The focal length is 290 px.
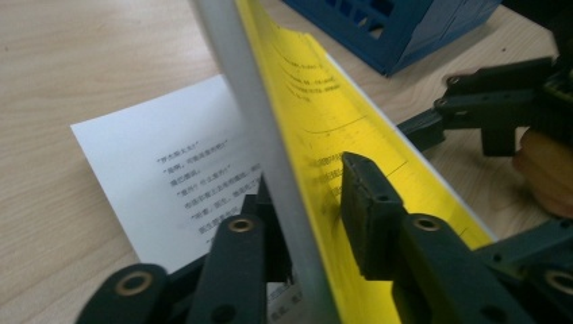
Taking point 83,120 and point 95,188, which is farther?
point 83,120

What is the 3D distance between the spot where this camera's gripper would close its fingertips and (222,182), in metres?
0.062

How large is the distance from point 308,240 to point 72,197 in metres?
0.127

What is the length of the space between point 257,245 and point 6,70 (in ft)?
0.695

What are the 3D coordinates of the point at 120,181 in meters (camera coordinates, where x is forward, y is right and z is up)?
(0.145, -0.082, -0.010)

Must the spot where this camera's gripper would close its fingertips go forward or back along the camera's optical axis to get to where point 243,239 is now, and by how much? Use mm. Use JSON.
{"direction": "back", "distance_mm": 46}

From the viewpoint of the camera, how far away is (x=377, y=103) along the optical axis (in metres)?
0.238

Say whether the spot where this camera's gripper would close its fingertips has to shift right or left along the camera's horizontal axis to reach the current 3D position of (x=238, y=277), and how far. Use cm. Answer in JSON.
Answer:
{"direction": "left", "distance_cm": 1.9}

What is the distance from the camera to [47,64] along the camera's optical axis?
0.615 feet

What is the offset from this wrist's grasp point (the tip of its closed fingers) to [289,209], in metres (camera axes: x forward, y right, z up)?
(-0.036, -0.009, -0.005)

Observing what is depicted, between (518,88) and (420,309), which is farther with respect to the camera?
(518,88)

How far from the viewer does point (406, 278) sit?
2.77 inches

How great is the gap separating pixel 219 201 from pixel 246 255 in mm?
94

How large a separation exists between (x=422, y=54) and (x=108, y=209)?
0.295 m

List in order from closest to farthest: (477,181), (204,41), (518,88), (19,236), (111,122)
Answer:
1. (19,236)
2. (111,122)
3. (518,88)
4. (477,181)
5. (204,41)

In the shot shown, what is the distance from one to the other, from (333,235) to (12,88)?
0.669 feet

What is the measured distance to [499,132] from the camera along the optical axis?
194 mm

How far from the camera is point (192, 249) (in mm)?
136

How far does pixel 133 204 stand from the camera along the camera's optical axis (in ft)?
0.465

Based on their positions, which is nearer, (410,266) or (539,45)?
(410,266)

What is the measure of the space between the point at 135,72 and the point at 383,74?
20.0 cm

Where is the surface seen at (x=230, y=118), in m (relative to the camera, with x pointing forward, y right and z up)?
(0.176, -0.034, 0.026)

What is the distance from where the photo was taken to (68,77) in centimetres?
18.5

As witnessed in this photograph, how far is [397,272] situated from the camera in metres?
0.075

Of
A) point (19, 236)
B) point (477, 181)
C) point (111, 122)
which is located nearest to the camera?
point (19, 236)

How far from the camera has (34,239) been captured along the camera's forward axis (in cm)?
12.7

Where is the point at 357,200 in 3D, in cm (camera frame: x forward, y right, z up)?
(8.5, 2.0, -1.1)
